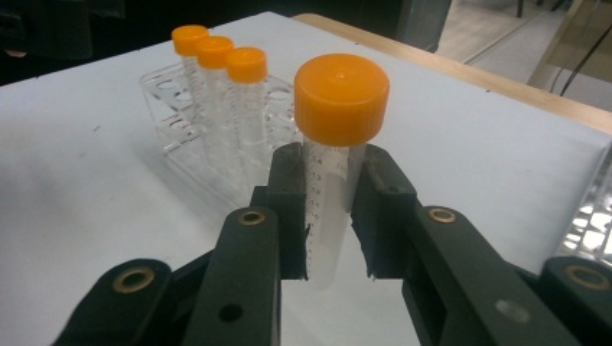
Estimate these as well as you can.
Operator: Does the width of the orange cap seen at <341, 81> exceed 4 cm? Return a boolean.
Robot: false
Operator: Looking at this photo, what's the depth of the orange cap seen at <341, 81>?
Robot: 6.0 cm.
